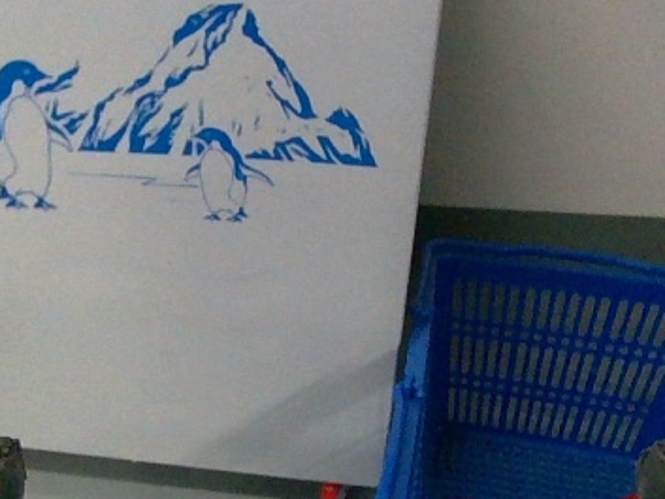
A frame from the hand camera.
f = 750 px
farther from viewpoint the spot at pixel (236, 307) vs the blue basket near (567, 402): the blue basket near (567, 402)
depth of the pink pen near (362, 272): not in frame
